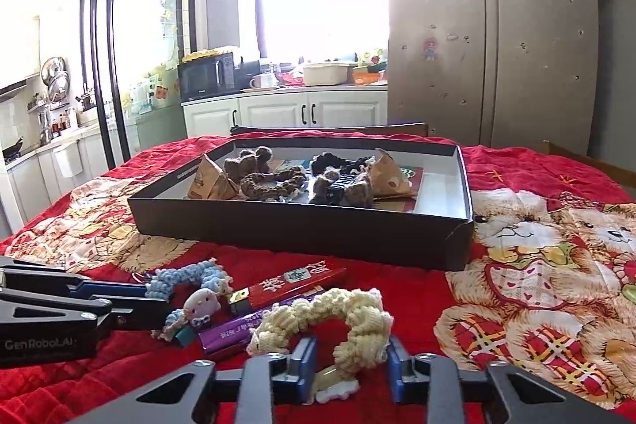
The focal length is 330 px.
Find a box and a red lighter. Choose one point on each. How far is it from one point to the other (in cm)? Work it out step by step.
Box: at (431, 236), depth ≈ 21.4 cm
Red lighter: at (295, 281), depth ≈ 20.7 cm
Gap across the image ≈ 9.3 cm
Depth gap = 21.4 - 20.7 = 0.7 cm
Distance = sqrt(gap across the image^2 + depth gap^2) = sqrt(9.3^2 + 0.7^2) = 9.3 cm
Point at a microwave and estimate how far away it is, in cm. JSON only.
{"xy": [210, 76], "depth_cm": 165.7}
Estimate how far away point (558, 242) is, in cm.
25.3
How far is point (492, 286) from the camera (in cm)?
21.1
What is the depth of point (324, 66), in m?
1.60
